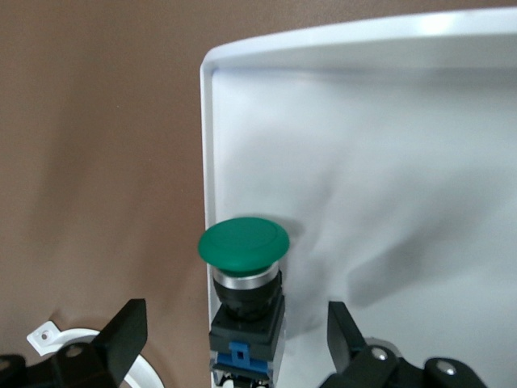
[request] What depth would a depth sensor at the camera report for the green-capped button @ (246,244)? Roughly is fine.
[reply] 137 mm
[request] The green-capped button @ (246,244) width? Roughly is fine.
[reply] 41 mm
